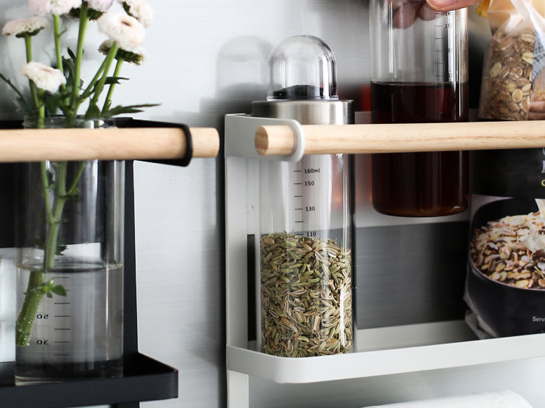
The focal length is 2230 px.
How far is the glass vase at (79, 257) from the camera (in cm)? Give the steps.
Endpoints: (70, 161), (69, 377)
Actual size ≈ 9.6 cm
Apparent size = √((70 − 69)² + (377 − 161)²) = 216 px
Depth = focal length × actual size / apparent size = 2230 × 9.6 / 216 = 99.1 cm
